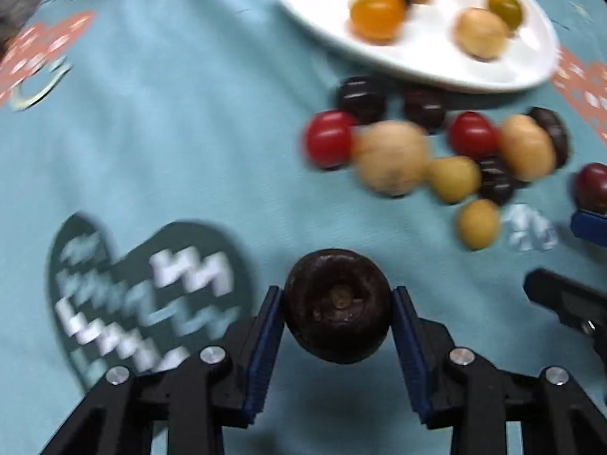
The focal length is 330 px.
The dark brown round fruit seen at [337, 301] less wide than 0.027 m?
no
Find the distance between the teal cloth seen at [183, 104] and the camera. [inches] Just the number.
7.5
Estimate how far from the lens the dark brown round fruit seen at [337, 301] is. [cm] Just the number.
11.0
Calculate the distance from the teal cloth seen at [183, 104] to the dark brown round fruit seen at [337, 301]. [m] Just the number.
0.164
